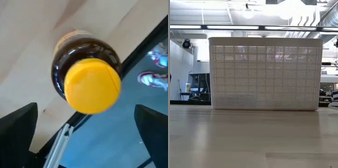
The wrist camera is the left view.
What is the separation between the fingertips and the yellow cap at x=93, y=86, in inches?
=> The gap is 0.9 inches.
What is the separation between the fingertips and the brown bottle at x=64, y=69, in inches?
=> The gap is 1.9 inches.
